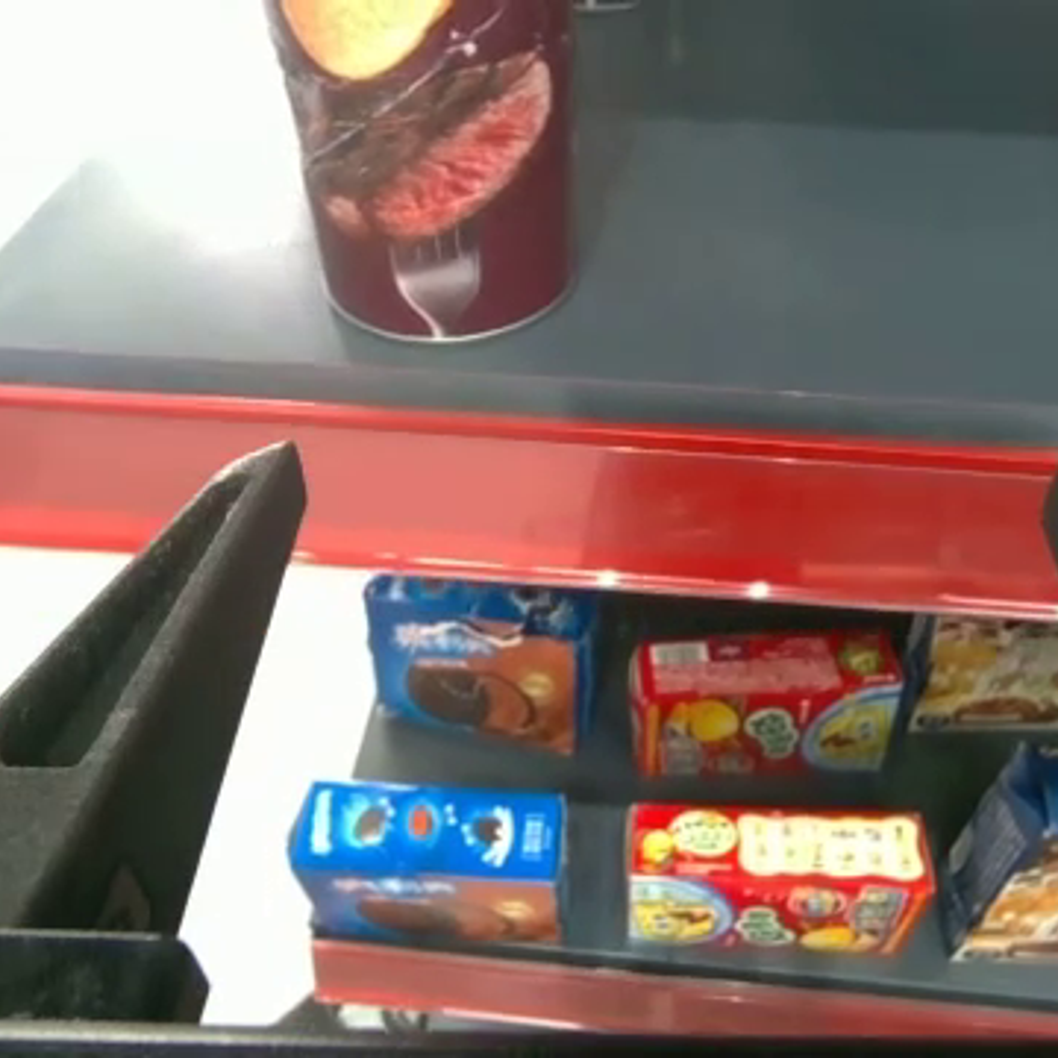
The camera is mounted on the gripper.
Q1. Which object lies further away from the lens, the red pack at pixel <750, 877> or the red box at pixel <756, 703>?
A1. red box

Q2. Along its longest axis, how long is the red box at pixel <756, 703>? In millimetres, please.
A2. 158

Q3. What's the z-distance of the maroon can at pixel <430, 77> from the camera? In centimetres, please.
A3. 19.7

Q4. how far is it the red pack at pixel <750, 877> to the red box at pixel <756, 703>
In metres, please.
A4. 0.112

